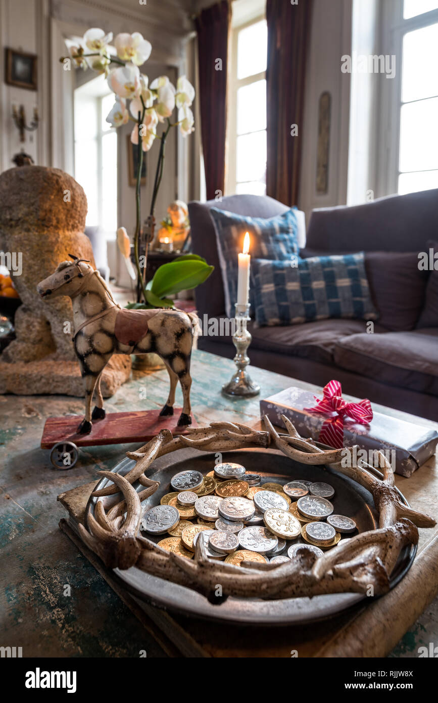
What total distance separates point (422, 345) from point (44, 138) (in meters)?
4.10

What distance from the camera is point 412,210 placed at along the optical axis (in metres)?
1.86

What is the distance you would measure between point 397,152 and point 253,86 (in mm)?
1826

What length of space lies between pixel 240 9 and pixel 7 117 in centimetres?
232

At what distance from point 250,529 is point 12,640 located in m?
0.24

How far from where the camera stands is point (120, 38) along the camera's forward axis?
1.04m

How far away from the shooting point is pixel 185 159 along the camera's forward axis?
16.0ft

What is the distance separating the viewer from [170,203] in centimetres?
506

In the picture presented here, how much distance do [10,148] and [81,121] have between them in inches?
131

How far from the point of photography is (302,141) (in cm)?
354

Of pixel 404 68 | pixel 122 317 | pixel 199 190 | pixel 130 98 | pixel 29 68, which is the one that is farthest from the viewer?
pixel 199 190

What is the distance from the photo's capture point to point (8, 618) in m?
0.42

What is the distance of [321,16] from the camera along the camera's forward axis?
3.25 meters

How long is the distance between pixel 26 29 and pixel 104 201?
3.25m

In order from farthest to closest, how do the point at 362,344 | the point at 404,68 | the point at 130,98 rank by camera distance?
the point at 404,68 → the point at 362,344 → the point at 130,98

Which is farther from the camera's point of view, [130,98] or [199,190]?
[199,190]

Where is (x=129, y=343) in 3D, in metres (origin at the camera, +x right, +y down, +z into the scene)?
(-0.15, -0.01, 0.74)

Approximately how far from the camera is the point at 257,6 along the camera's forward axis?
160 inches

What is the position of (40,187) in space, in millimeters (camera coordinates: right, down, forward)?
(-417, -384, 1062)

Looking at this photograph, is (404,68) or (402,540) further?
(404,68)

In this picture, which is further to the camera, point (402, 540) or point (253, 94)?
point (253, 94)

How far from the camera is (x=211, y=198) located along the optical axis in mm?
4492

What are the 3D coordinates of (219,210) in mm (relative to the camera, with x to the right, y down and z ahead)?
(0, -590, 1903)
